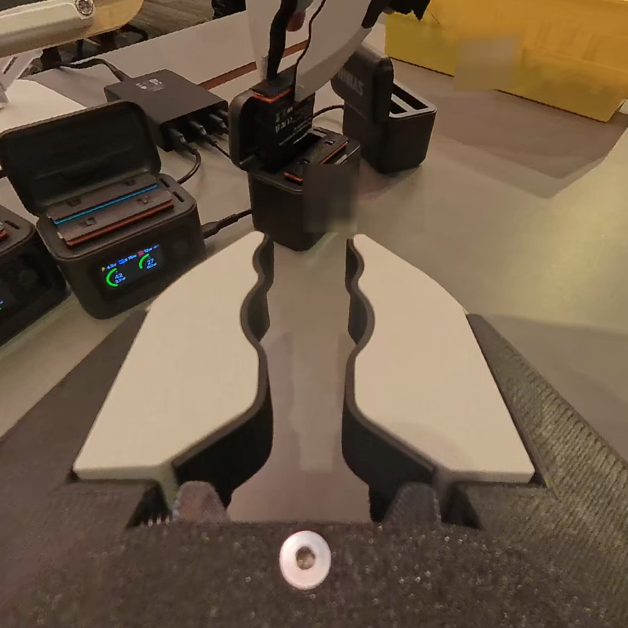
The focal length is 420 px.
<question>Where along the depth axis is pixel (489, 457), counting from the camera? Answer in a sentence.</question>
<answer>I'd say 6.8cm.</answer>
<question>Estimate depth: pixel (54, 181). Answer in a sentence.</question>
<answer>Pixel (54, 181) sits about 22.5cm away.</answer>
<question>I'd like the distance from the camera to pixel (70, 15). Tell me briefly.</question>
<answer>Somewhere near 26.3cm.</answer>
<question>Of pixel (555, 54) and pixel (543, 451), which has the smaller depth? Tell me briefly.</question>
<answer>Pixel (543, 451).</answer>
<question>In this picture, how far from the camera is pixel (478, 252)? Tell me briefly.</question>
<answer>Somewhere near 28.1cm.</answer>
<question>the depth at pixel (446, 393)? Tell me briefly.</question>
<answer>7.7cm or so.</answer>
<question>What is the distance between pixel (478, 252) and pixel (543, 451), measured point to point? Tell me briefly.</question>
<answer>Somewhere around 23.4cm.</answer>
